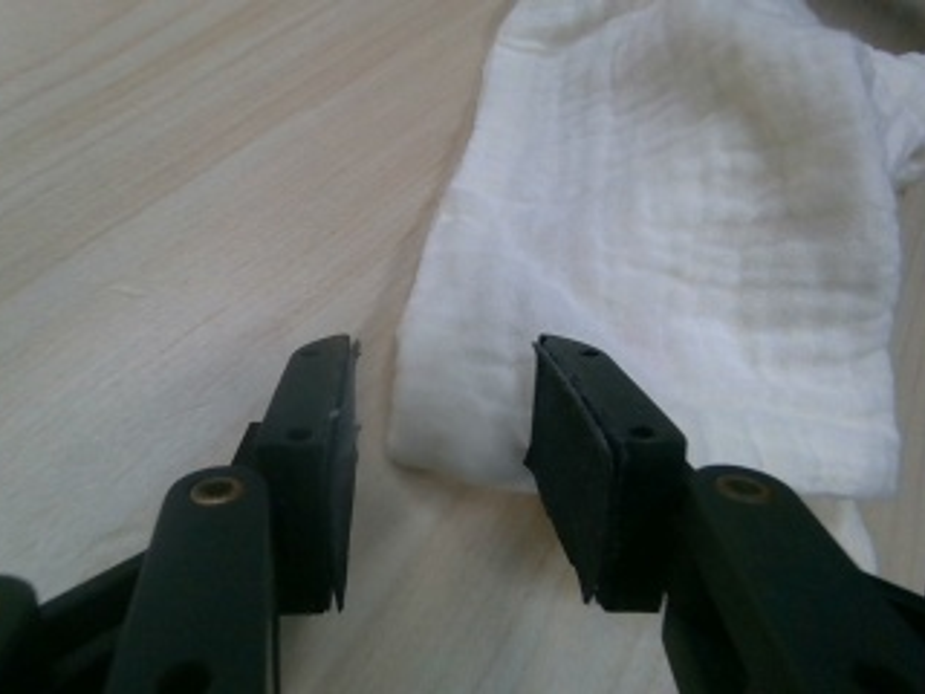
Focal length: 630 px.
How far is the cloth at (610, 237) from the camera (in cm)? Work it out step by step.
True span ≈ 10.1 cm
Edges: (439, 200), (897, 299)
Apparent span = sqrt((897 - 439)^2 + (299 - 200)^2) = 469 px
Depth = focal length * true span / apparent span = 630 * 10.1 / 469 = 13.6 cm
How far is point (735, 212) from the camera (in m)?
0.149
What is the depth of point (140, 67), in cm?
13.8
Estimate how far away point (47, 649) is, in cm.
5.9
